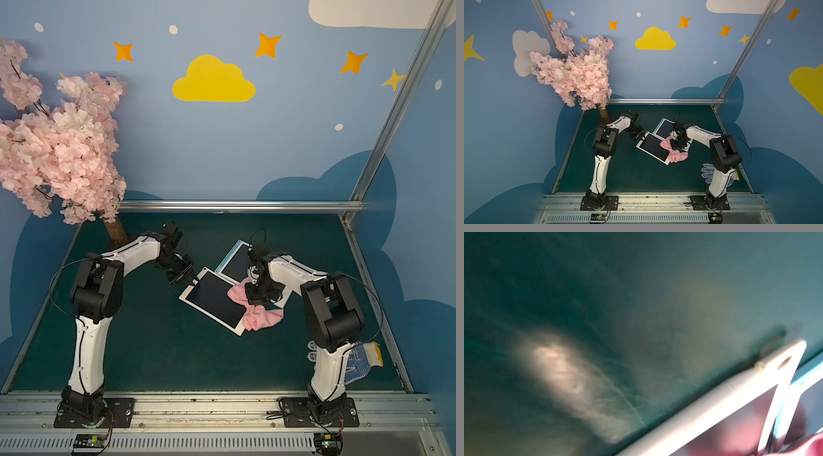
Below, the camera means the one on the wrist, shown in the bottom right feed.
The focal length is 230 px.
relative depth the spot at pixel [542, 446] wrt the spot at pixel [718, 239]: 0.022 meters
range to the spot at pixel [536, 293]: 0.039 meters
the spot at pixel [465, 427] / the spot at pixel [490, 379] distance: 0.014 meters
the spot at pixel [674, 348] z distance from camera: 0.060 meters
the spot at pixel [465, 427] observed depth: 0.051 meters
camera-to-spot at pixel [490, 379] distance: 0.046 meters
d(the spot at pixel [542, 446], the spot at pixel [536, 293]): 0.044 meters
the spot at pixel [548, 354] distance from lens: 0.047 meters
